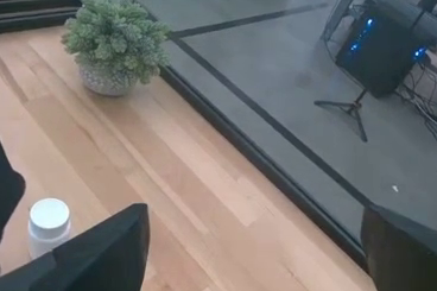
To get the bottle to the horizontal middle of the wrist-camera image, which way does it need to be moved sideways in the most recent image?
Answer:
right
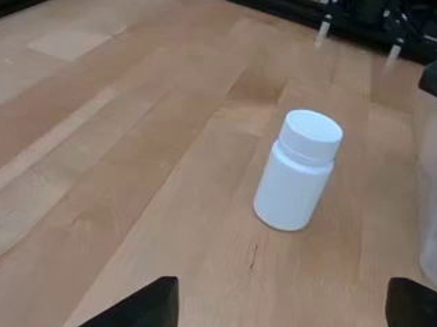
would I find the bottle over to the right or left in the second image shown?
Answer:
right
